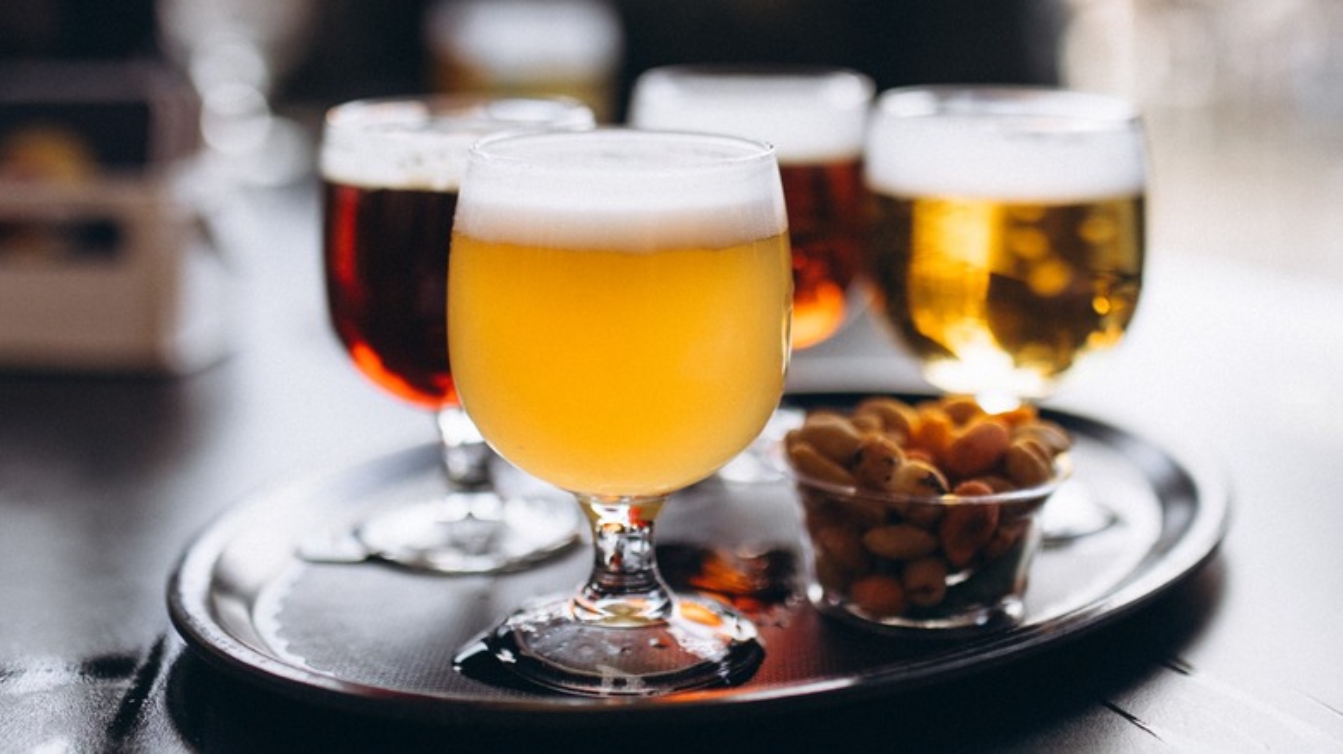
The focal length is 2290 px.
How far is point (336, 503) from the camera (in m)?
0.762
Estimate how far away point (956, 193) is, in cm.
74.5
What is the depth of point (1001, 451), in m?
0.650
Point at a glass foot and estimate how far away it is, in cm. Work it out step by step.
Pixel: (622, 649)
Edges: (460, 653), (763, 649)
Apparent size = √((763 - 460)² + (653 - 649)²) = 303 px
Real size ≈ 8.2 cm
Depth = focal length · real size / apparent size = 2290 · 8.2 / 303 = 62.0 cm
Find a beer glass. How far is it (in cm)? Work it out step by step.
Pixel: (618, 370)
Edges: (618, 128), (624, 691)
Apparent size = √((624 - 618)² + (691 - 128)²) = 563 px
Real size ≈ 14.8 cm
Depth = focal length · real size / apparent size = 2290 · 14.8 / 563 = 60.2 cm
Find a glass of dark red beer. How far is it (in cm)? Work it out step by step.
Pixel: (410, 312)
Edges: (393, 98), (462, 570)
Apparent size = √((462 - 393)² + (570 - 98)²) = 477 px
Real size ≈ 15.1 cm
Depth = focal length · real size / apparent size = 2290 · 15.1 / 477 = 72.5 cm
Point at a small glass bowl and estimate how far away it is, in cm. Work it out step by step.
Pixel: (922, 556)
Edges: (808, 556), (1039, 546)
Apparent size = √((1039 - 808)² + (556 - 546)²) = 231 px
Real size ≈ 6.4 cm
Depth = focal length · real size / apparent size = 2290 · 6.4 / 231 = 63.4 cm
